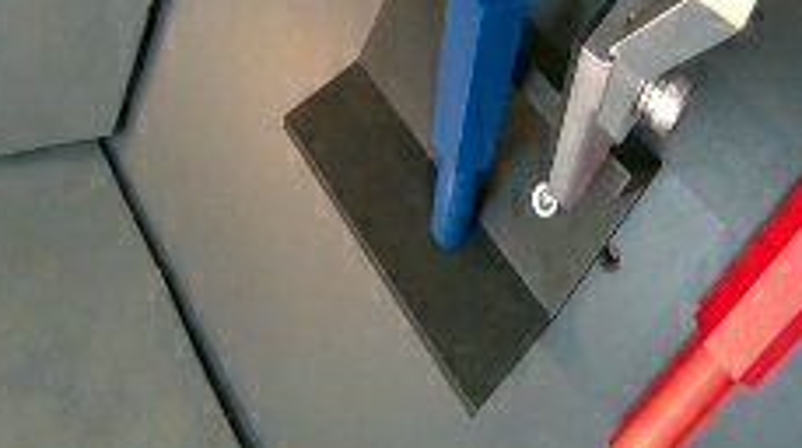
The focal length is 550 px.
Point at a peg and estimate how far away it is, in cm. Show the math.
Location: (478, 85)
Opposite edges: (438, 81), (507, 96)
Apparent size = √((507 − 438)² + (96 − 81)²) = 71 px
Actual size ≈ 1.9 cm
Distance = focal length × actual size / apparent size = 550 × 1.9 / 71 = 14.7 cm
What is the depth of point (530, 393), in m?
0.217
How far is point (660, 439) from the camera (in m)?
0.175
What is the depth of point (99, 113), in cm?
36.6
